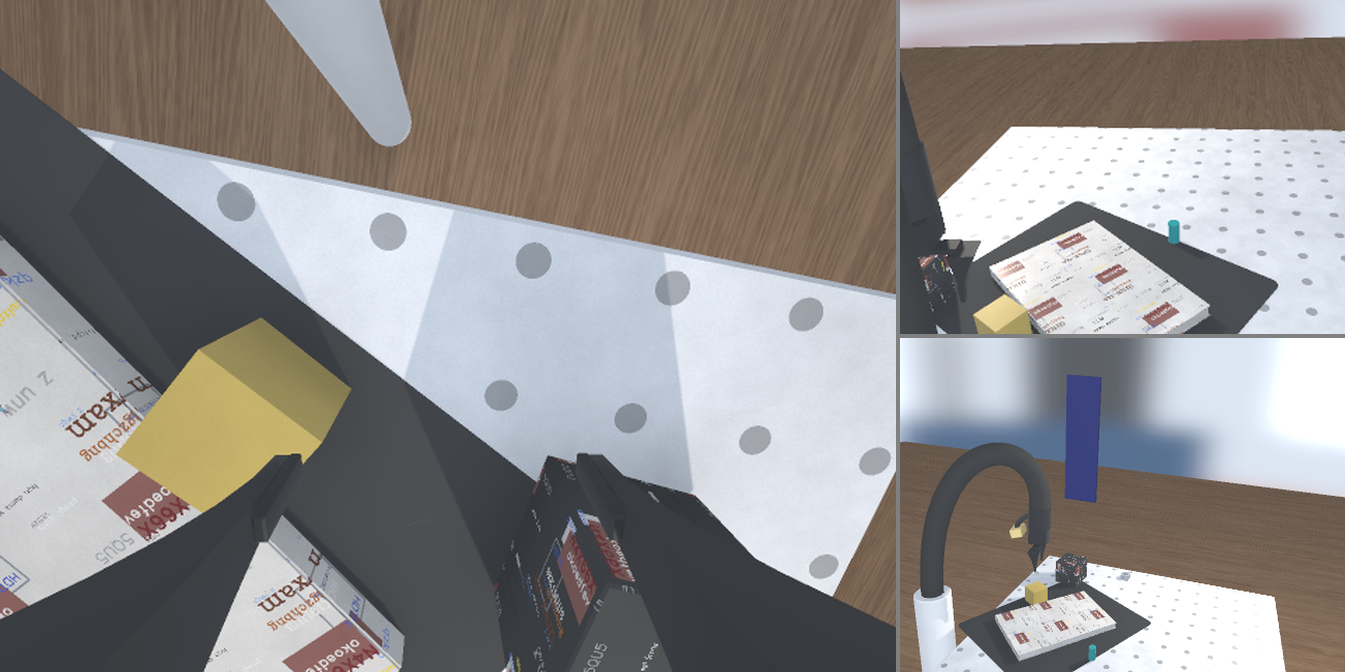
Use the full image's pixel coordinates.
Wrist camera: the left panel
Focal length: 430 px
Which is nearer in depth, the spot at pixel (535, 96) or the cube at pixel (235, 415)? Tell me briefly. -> It looks like the cube at pixel (235, 415) is nearer.
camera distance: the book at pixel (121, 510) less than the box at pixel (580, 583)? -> no
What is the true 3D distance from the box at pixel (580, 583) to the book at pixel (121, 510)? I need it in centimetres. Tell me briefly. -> My estimate is 16.4 cm.
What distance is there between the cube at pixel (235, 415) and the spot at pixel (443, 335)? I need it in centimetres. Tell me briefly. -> I get 7.4 cm.
